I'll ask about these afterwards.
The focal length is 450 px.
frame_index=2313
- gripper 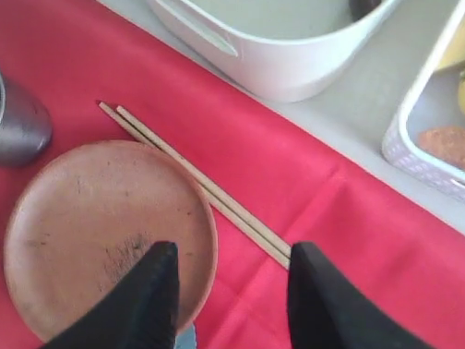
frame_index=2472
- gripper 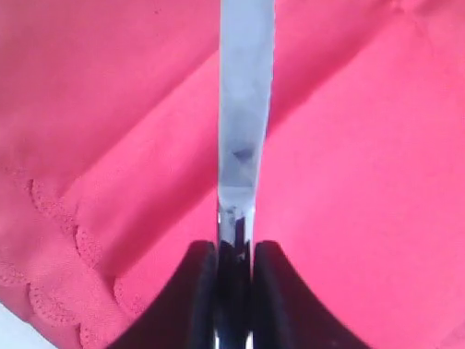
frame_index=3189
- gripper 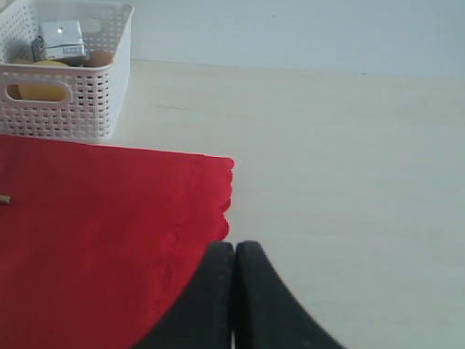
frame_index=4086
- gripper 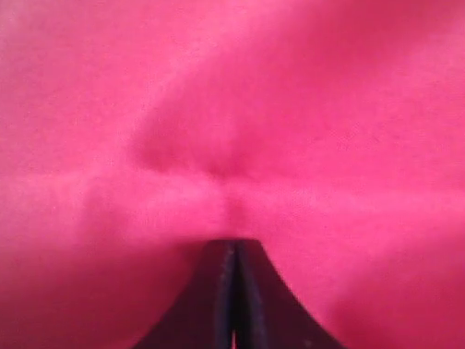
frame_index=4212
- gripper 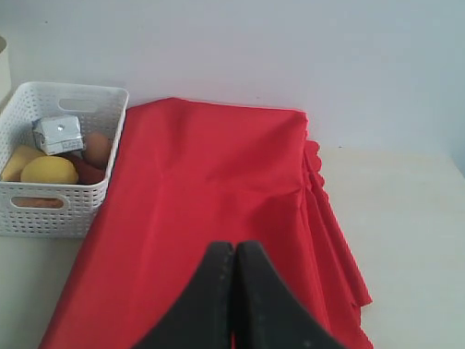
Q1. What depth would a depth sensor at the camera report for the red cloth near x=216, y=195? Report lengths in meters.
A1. 0.610

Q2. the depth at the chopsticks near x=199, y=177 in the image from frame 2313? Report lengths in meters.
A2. 0.321

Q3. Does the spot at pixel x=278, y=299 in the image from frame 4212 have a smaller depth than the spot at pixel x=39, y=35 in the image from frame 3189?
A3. yes

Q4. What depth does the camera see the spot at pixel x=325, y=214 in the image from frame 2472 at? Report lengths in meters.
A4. 0.274

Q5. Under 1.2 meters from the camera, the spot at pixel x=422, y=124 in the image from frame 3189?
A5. yes

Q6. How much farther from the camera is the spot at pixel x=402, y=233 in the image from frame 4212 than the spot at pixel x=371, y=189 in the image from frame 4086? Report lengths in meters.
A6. 0.492

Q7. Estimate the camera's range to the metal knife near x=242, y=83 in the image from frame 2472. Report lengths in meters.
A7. 0.091

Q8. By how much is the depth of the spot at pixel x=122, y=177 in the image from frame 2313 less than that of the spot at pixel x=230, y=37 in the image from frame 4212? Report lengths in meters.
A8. 0.299

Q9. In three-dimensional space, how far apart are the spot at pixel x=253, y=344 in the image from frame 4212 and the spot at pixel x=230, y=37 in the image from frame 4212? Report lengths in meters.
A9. 0.590

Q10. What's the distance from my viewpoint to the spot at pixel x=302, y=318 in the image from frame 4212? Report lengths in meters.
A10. 0.082

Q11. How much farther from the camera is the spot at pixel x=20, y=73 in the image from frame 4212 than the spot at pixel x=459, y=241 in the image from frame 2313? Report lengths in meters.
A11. 0.363

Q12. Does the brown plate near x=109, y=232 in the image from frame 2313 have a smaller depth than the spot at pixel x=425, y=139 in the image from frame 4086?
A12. no

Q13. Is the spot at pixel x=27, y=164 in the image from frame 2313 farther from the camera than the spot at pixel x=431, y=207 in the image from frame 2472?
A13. yes

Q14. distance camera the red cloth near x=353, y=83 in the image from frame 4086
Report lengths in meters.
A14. 0.110

